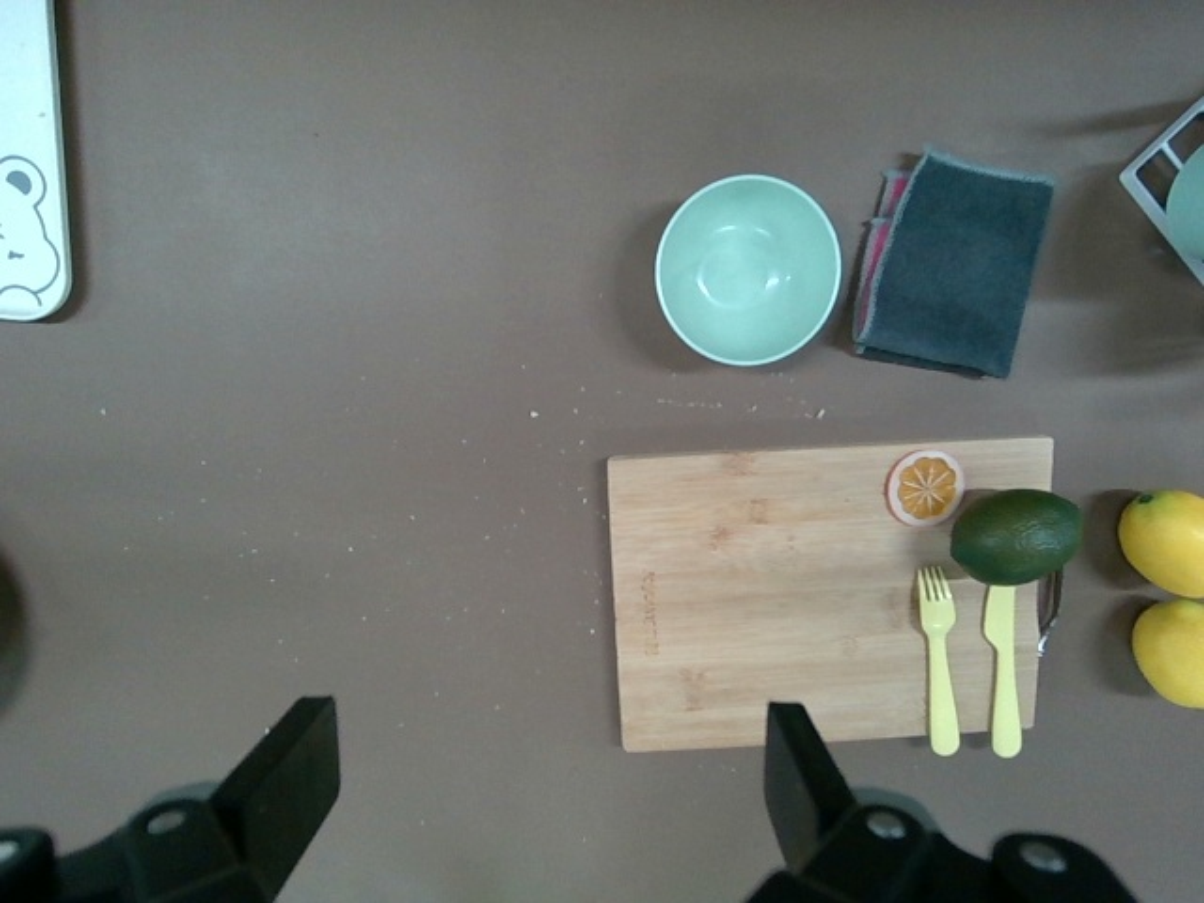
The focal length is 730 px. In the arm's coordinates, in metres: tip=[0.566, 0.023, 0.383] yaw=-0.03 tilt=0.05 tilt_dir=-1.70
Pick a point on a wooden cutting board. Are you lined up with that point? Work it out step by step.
Wooden cutting board: at (766, 565)
Spot straight below the gripper: (589, 450)
Error right in the image ≈ 0.132 m
Error up in the image ≈ -0.086 m
Image right, in the arm's axes = (cos(yaw), sin(yaw)) = (cos(-0.03), sin(-0.03)) = (1.000, -0.030)
Image up, in the arm's axes = (-sin(yaw), cos(yaw)) = (0.030, 1.000)
Move = error right × image right + error up × image up = 0.132 × (1.000, -0.030) + (-0.086) × (0.030, 1.000) = (0.129, -0.090) m
New position = tip + move = (0.566, 0.023) + (0.129, -0.090) = (0.695, -0.067) m
Distance to move = √(0.129² + (-0.090)²) = 0.157 m
Lined up (within 0.02 m)? 0.157 ≥ 0.02, so no
